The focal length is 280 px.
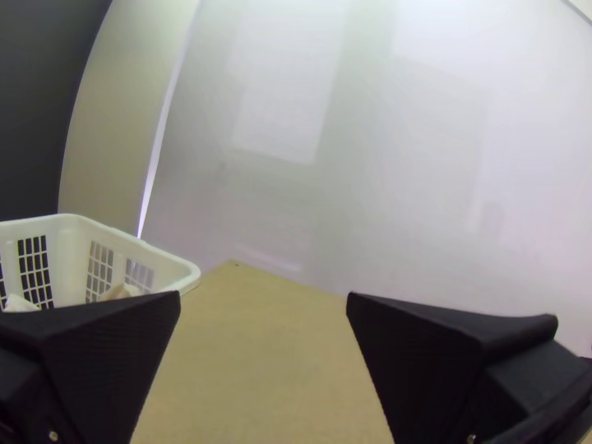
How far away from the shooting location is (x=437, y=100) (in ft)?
1.89

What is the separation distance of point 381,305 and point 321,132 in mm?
610

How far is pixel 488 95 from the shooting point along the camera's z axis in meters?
0.54

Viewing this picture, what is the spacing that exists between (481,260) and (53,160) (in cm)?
152.7

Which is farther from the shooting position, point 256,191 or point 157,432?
point 256,191

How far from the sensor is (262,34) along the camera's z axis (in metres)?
0.65

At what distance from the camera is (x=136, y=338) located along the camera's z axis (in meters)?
0.07

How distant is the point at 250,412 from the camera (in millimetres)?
190

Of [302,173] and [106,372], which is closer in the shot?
[106,372]

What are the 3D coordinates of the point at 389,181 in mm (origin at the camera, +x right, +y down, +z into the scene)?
(217, -93, 628)

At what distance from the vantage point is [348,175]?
2.121 feet

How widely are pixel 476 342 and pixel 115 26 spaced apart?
128.8 centimetres

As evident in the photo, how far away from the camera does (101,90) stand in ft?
2.58

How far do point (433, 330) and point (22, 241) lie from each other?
671mm

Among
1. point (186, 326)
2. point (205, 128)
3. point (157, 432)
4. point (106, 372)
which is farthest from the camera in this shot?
point (205, 128)

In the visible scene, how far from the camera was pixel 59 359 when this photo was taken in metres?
0.04

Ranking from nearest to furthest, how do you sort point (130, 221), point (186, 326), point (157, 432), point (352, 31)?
point (157, 432) < point (186, 326) < point (352, 31) < point (130, 221)

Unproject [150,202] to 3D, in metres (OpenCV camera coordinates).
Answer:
(-0.436, -0.061, 0.776)

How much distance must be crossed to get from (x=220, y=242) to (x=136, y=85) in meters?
0.60

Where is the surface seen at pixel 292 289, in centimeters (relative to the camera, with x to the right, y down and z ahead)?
(-0.5, 10.9, 44.7)

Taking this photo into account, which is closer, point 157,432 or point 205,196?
point 157,432

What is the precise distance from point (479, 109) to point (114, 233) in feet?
2.87

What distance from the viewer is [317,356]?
11.63 inches
